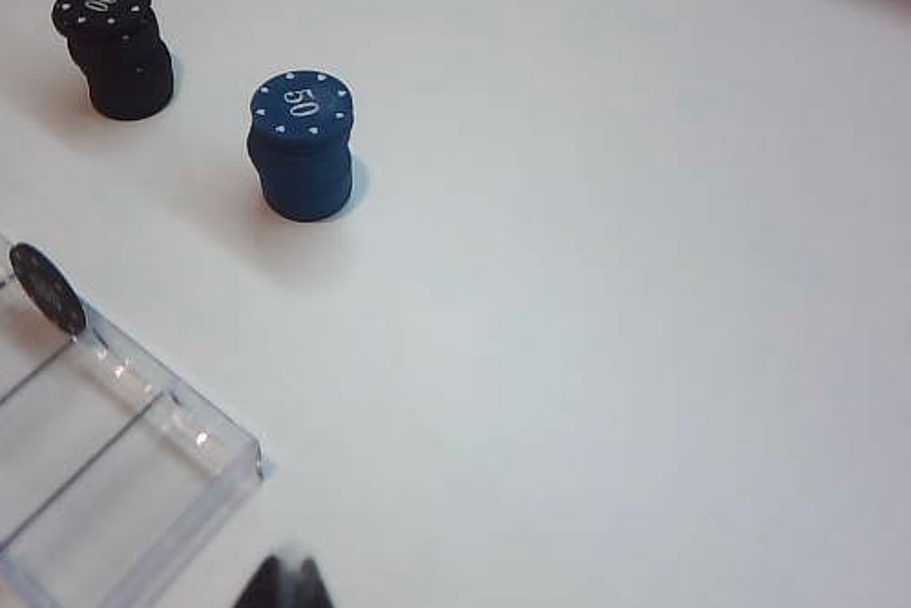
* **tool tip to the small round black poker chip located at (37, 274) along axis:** 18.4 cm
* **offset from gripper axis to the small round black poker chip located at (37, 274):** Left 11.3 cm, down 8.7 cm
